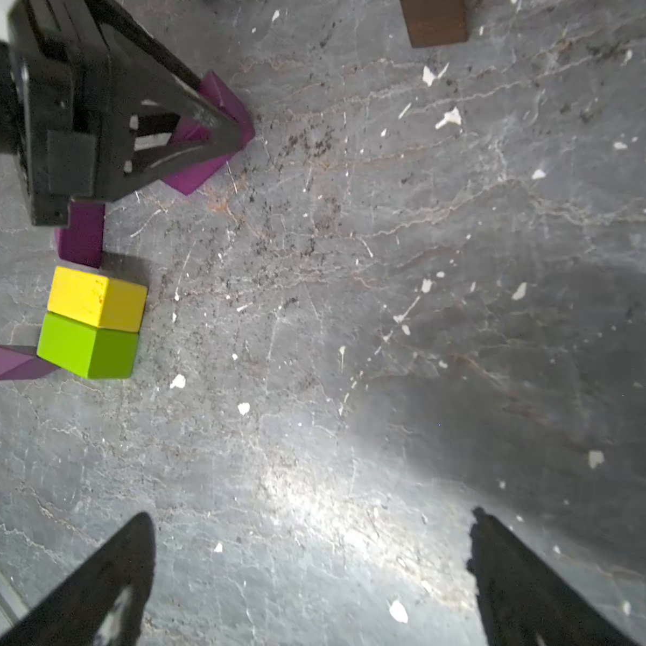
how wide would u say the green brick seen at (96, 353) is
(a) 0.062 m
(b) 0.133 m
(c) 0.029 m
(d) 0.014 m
(c) 0.029 m
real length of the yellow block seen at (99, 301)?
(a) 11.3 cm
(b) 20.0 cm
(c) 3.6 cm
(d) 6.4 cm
(d) 6.4 cm
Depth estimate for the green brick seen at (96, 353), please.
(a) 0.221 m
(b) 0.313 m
(a) 0.221 m
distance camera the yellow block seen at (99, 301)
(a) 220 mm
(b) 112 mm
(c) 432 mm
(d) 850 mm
(a) 220 mm
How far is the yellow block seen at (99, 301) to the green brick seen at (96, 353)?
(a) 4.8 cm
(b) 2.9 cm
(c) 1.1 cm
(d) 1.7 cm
(b) 2.9 cm
